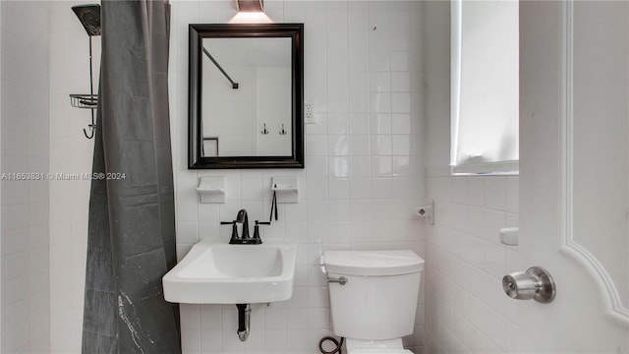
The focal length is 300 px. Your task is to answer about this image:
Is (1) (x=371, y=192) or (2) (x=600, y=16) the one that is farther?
(1) (x=371, y=192)

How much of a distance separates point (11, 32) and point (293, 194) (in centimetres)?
146

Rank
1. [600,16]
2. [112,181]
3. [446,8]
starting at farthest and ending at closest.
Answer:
[446,8], [112,181], [600,16]

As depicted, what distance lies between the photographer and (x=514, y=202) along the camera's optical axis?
860mm

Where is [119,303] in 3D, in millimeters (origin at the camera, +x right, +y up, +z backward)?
(-697, -451, -1059)

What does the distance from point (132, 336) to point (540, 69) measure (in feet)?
4.66

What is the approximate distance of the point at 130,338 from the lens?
108 centimetres

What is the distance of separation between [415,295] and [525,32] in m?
1.10

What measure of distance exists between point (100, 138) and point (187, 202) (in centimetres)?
50

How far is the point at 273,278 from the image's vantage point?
1.07 metres

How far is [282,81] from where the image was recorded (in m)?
1.48

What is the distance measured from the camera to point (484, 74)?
1012 mm

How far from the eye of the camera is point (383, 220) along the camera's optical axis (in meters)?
1.51

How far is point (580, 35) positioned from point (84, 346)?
1.62 meters

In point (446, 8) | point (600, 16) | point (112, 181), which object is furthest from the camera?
point (446, 8)

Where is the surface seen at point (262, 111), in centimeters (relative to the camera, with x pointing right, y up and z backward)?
(-26, 33, -148)

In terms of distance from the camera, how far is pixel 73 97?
54.2 inches

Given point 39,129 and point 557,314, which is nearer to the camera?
point 557,314

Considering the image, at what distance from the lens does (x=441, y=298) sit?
1.33 m

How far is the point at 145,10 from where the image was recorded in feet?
3.86

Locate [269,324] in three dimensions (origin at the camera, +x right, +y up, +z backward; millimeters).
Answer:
(-224, -743, -1488)

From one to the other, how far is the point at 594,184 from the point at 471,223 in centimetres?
74
